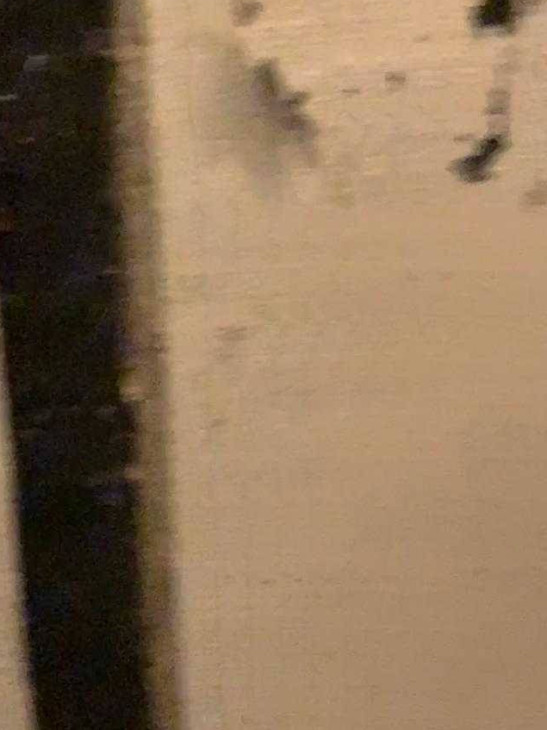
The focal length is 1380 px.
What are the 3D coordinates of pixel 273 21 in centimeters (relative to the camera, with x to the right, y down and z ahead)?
(0, -25, 98)

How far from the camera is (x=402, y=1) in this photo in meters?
1.04

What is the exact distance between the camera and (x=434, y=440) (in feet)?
3.89

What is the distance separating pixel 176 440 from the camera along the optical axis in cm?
107

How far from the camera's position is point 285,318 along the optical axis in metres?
1.07

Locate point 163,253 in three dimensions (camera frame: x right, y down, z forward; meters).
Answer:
(-0.08, -0.08, 1.01)

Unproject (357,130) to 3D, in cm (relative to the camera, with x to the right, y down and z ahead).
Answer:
(6, -18, 105)

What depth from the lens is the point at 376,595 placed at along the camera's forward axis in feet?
3.96

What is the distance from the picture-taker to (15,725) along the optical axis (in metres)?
1.10

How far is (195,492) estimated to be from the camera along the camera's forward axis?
43.1 inches

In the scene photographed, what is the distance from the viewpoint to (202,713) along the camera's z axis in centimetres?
116

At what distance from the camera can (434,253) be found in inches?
44.0
